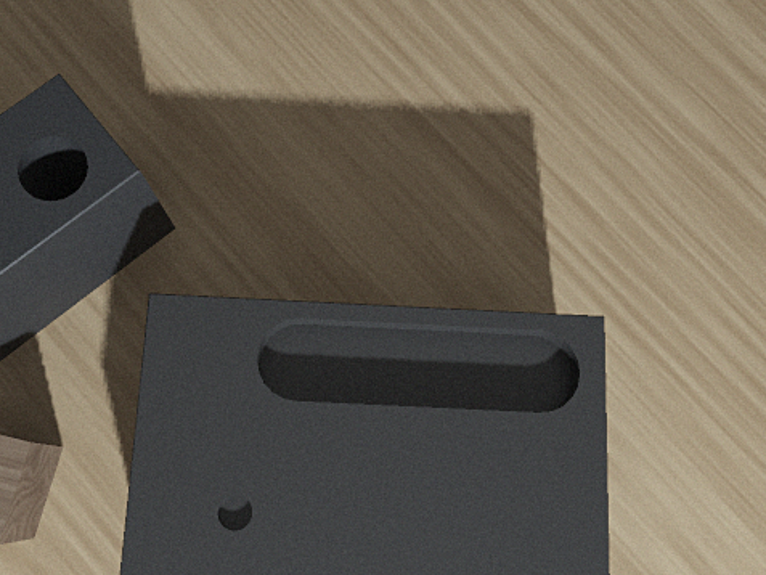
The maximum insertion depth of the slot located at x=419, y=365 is 0.3 inches.
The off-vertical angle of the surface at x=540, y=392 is 90°.
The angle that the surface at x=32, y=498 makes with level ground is 90°.
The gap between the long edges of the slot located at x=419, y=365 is 0.9 inches.
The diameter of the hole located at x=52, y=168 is 0.8 inches.
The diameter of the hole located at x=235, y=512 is 0.4 inches.
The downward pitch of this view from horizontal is 76°.
